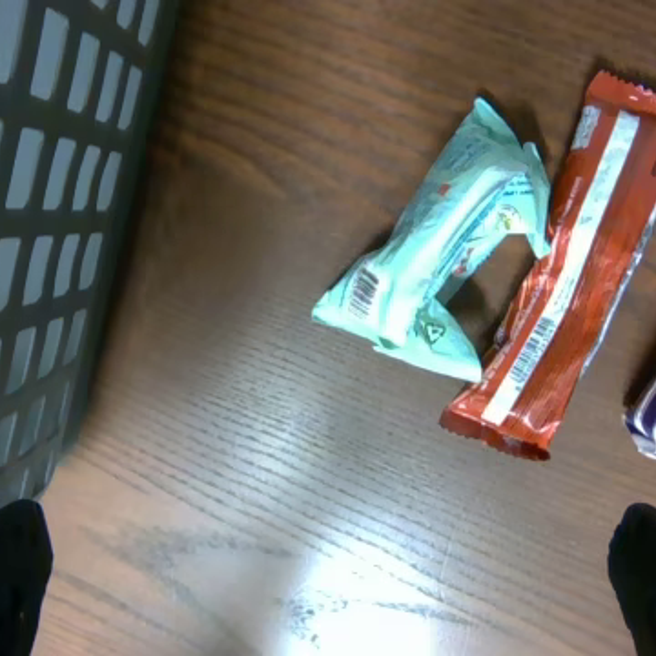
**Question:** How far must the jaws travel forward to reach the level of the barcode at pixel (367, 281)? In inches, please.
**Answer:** 6.8 in

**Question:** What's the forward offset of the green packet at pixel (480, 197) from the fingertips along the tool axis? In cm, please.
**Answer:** 16.7 cm

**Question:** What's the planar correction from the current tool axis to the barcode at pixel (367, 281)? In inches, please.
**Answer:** Right by 0.7 in, down by 0.9 in

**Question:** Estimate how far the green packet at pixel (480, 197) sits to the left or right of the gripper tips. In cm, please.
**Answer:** Right by 6.3 cm

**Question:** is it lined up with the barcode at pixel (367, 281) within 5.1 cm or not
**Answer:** Yes

